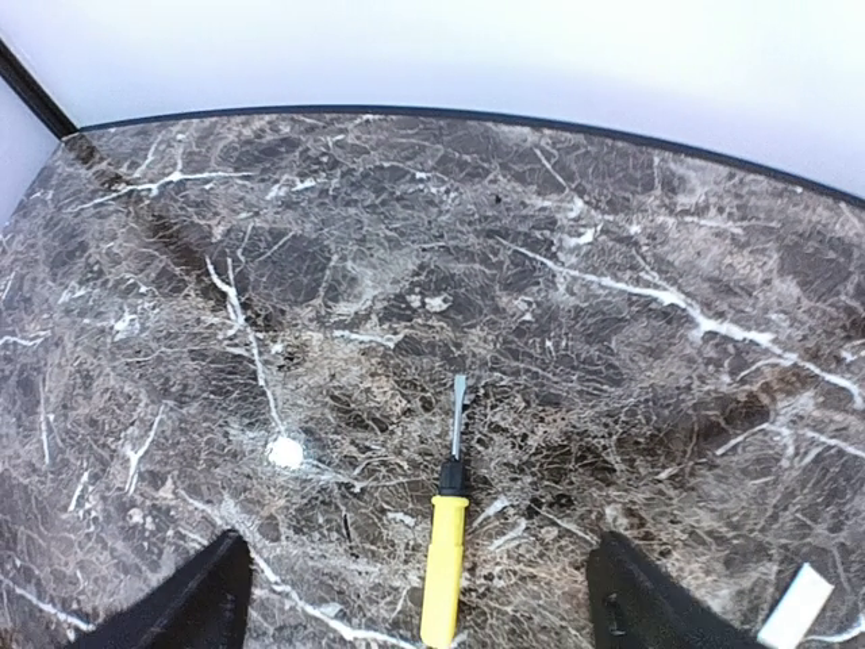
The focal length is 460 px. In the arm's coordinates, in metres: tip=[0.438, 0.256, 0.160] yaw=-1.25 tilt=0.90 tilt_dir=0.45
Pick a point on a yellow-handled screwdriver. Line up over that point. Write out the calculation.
Yellow-handled screwdriver: at (449, 506)
Going straight down, the gripper lands at: (470, 543)
Offset right in the image ≈ -0.009 m
Offset up in the image ≈ 0.020 m
Image right, in the arm's axes = (cos(yaw), sin(yaw)) = (cos(-1.25), sin(-1.25)) = (0.315, -0.949)
Image up, in the arm's axes = (-sin(yaw), cos(yaw)) = (0.949, 0.315)
Move = offset right × image right + offset up × image up = -0.009 × (0.315, -0.949) + 0.020 × (0.949, 0.315) = (0.016, 0.015) m
New position = tip + move = (0.438, 0.256) + (0.016, 0.015) = (0.454, 0.271) m
Length of the move = √(0.016² + 0.015²) = 0.022 m
Lined up before the move (within 0.02 m)? 0.022 ≥ 0.02, so no
